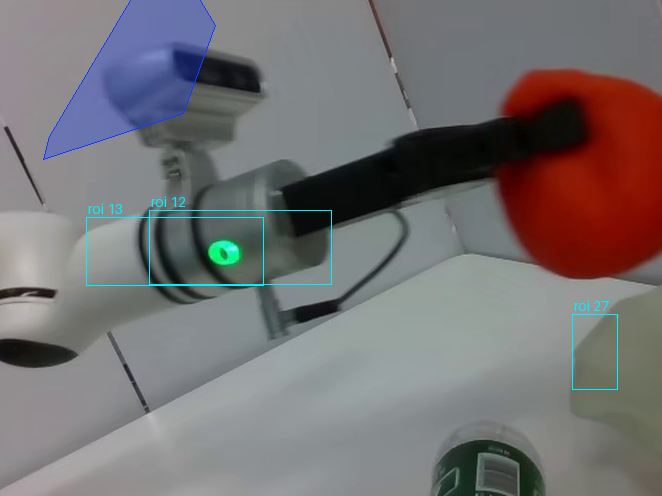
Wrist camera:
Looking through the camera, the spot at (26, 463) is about 822 mm away.
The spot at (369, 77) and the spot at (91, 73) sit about 294 mm from each other.
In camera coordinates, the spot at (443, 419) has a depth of 579 mm.
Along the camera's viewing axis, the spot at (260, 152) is 859 mm out.
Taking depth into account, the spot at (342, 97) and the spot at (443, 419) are 428 mm apart.
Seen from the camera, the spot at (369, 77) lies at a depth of 889 mm.
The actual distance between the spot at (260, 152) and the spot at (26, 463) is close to 398 mm.
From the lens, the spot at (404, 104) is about 906 mm away.
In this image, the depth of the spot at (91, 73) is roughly 795 mm.
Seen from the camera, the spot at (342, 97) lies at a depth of 881 mm.
